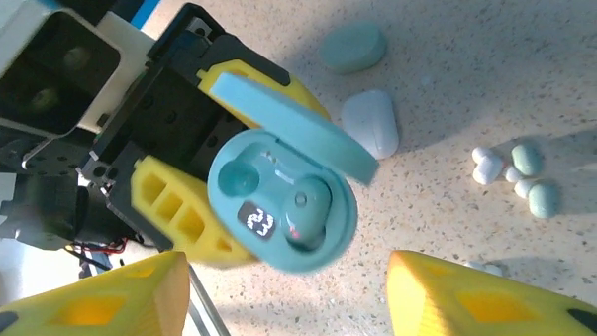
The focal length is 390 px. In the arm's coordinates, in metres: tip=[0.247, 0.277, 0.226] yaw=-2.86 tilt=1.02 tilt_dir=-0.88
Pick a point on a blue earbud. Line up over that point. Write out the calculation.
Blue earbud: pixel (307, 202)
Where the gripper would land: (465, 291)
Gap right in the picture: about -0.007 m
Gap up in the picture: about 0.023 m
Picture right, in the arm's axes = (cos(yaw), sin(yaw)) = (cos(-2.86), sin(-2.86)) = (-0.961, -0.278)
Picture up, in the arm's axes = (-sin(yaw), cos(yaw)) = (0.278, -0.961)
Move = gap right * picture right + gap up * picture up = -0.007 * (-0.961, -0.278) + 0.023 * (0.278, -0.961) = (0.013, -0.020) m
Target = tip + move = (0.247, 0.277) + (0.013, -0.020) = (0.260, 0.257) m
Length of the move = sqrt(0.013^2 + (-0.020)^2) = 0.024 m
Lined up before the move (within 0.02 m)? 0.024 >= 0.02, so no
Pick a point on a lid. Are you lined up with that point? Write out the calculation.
Lid: pixel (301, 128)
Where the gripper would land: (465, 291)
Gap right in the picture: about 0.008 m, ignoring height (the point only appears left of the landing spot because of the viewpoint)
Gap up in the picture: about 0.034 m
Picture right, in the arm's axes = (cos(yaw), sin(yaw)) = (cos(-2.86), sin(-2.86)) = (-0.961, -0.278)
Picture up, in the arm's axes = (-sin(yaw), cos(yaw)) = (0.278, -0.961)
Move = gap right * picture right + gap up * picture up = 0.008 * (-0.961, -0.278) + 0.034 * (0.278, -0.961) = (0.002, -0.035) m
Target = tip + move = (0.247, 0.277) + (0.002, -0.035) = (0.249, 0.242) m
Length of the move = sqrt(0.002^2 + (-0.035)^2) = 0.035 m
Lined up (within 0.02 m)? 0.035 >= 0.02, so no
